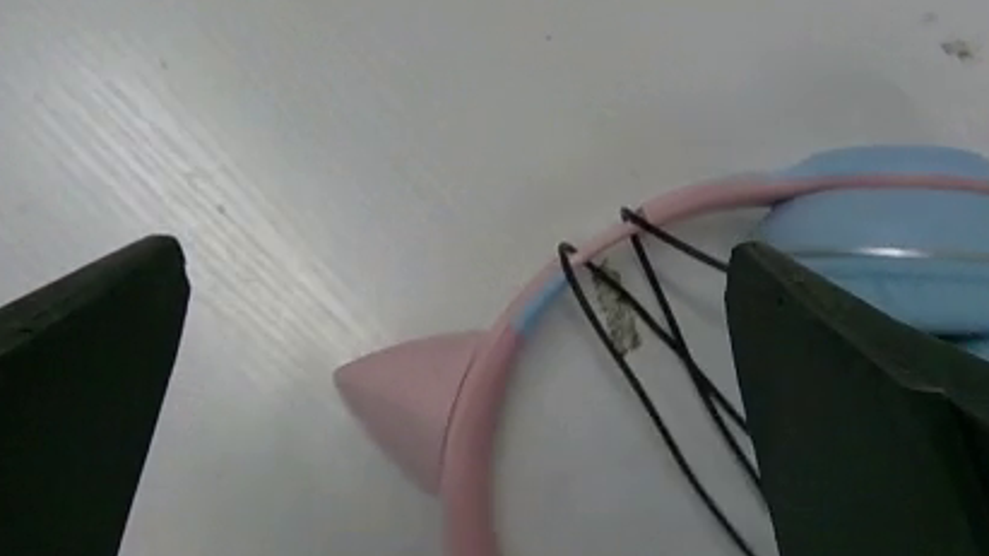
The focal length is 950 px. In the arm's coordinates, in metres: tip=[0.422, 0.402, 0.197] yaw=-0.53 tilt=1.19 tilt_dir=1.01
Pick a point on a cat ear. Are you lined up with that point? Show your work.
Cat ear: pixel (400, 388)
Going straight down, the gripper lands at: (431, 359)
Gap right in the image ≈ -0.010 m
Gap up in the image ≈ -0.009 m
Image right, in the arm's axes = (cos(yaw), sin(yaw)) = (cos(-0.53), sin(-0.53)) = (0.863, -0.506)
Image up, in the arm's axes = (-sin(yaw), cos(yaw)) = (0.506, 0.863)
Move = gap right × image right + gap up × image up = -0.010 × (0.863, -0.506) + (-0.009) × (0.506, 0.863) = (-0.013, -0.003) m
Goal = tip + move = (0.422, 0.402) + (-0.013, -0.003) = (0.409, 0.399) m
Length of the move = √((-0.013)² + (-0.003)²) = 0.013 m
Lined up (within 0.02 m)? 0.013 < 0.02, so yes
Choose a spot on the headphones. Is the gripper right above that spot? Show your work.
Headphones: pixel (925, 232)
Going straight down, the gripper lands at: (431, 359)
Gap right in the image ≈ 0.133 m
Gap up in the image ≈ 0.030 m
Image right, in the arm's axes = (cos(yaw), sin(yaw)) = (cos(-0.53), sin(-0.53)) = (0.863, -0.506)
Image up, in the arm's axes = (-sin(yaw), cos(yaw)) = (0.506, 0.863)
Move = gap right × image right + gap up × image up = 0.133 × (0.863, -0.506) + 0.030 × (0.506, 0.863) = (0.130, -0.041) m
Goal = tip + move = (0.422, 0.402) + (0.130, -0.041) = (0.552, 0.361) m
Length of the move = √(0.130² + (-0.041)²) = 0.136 m
Lined up (within 0.02 m)? 0.136 ≥ 0.02, so no
